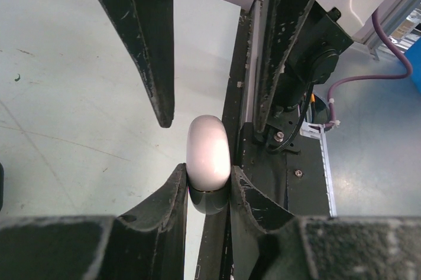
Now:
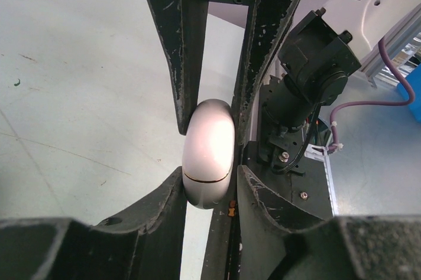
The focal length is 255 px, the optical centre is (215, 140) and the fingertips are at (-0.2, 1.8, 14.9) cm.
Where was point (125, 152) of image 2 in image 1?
[124, 140]
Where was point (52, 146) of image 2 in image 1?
[55, 137]
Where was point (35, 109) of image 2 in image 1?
[37, 103]
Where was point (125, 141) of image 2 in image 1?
[124, 129]
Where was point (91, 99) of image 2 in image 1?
[89, 90]
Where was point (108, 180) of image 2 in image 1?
[109, 167]
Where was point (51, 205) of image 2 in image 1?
[59, 192]
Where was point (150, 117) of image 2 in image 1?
[146, 104]
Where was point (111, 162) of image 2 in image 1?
[111, 149]
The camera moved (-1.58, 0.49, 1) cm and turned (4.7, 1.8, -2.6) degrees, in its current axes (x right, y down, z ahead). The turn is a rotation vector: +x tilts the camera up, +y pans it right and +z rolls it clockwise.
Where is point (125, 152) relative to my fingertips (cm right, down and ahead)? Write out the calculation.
Match in image 1: (124, 140)
Lens distortion: small
Without the rotation = (124, 140) rotated by (-4.7, -1.8, 2.6) degrees = (114, 157)
Parallax in x = 114 − 125 = -11 px
Pixels from centre = 114 − 215 = -101 px
Depth = (focal length × move right − pixels from centre × move ahead) ÷ parallax = (255 × (-1.58) − (-101) × 1) ÷ (-11) = (-402.9 − (-101)) ÷ (-11) = -301.9 ÷ (-11) = 27.4 cm
Right of the camera = (x − centre x) × depth ÷ focal length = (125 − 215) × 27.4 ÷ 255 = -9.7 cm
Down from the camera = (y − centre y) × depth ÷ focal length = (152 − 140) × 27.4 ÷ 255 = 1.3 cm
From the fingertips = (right, down, depth) − fingertips = (-9.7, 1.3, 27.4) − (-0.2, 1.8, 14.9) = (-9.5, -0.5, 12.5) cm
Would the fingertips close on that exact spot? no
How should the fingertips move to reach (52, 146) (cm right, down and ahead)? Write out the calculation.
Match in image 1: (55, 137)
Lens distortion: small
Without the rotation = (55, 137) rotated by (-4.7, -1.8, 2.6) degrees = (43, 150)
Parallax in x = 43 − 52 = -9 px, too small to triangulate
Estimated depth ≈ 25.5 cm
Right of the camera ≈ -16.5 cm
Down from the camera ≈ 0.6 cm
From the fingertips = (right, down, depth) − fingertips = (-16.5, 0.6, 25.5) − (-0.2, 1.8, 14.9) = (-16.3, -1.2, 10.6) cm
Would the fingertips close on that exact spot? no
